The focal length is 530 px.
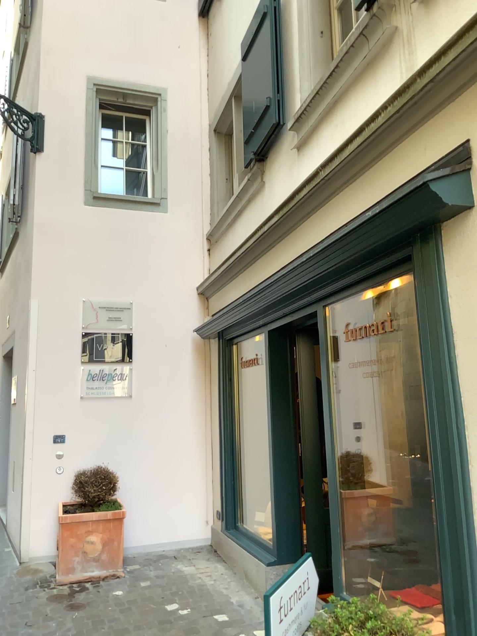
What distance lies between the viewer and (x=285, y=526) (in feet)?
13.2

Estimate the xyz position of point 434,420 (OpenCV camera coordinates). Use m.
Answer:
(0.79, 0.42, 2.13)

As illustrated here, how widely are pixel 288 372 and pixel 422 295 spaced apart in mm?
2106

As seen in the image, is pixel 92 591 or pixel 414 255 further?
pixel 92 591

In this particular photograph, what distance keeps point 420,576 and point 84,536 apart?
106 inches

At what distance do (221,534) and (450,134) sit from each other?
3993 millimetres

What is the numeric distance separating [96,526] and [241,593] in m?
1.34

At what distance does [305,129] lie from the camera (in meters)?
3.42

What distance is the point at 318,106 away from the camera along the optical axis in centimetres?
322

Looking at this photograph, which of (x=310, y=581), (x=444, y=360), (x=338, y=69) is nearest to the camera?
(x=310, y=581)

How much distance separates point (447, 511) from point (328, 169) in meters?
1.77

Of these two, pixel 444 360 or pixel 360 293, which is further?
pixel 360 293

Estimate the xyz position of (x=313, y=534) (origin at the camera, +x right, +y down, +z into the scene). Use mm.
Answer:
(446, 1321, 3209)

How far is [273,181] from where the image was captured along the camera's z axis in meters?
4.01

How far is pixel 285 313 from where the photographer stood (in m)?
3.76

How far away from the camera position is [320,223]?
3.12 metres

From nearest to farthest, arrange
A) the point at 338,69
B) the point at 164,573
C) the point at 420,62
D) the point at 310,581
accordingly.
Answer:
the point at 310,581 → the point at 420,62 → the point at 338,69 → the point at 164,573

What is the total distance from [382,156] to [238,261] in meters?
2.01

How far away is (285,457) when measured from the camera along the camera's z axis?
4.09 m

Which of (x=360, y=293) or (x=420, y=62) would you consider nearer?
(x=420, y=62)

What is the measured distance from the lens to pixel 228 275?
16.0 ft

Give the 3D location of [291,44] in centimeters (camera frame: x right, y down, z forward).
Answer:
(37, -194, 378)

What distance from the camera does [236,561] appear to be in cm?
447
